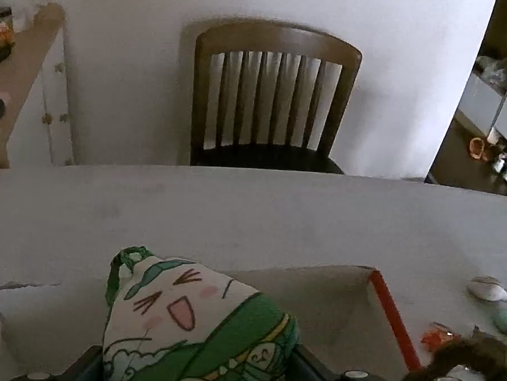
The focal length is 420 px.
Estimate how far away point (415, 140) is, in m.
1.302
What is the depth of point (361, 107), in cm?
119.1
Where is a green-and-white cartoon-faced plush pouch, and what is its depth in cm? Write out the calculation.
Pixel: (196, 346)
Opposite edges: (103, 348), (287, 360)
Size in pixels = √((287 - 103)² + (360 - 348)²) = 184 px
Actual size ≈ 6.2 cm
Distance = focal length · actual size / size in pixels = 420 · 6.2 / 184 = 14.2 cm
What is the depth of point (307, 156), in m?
1.154
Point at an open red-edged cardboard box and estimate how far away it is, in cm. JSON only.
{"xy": [394, 317], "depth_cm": 26.3}
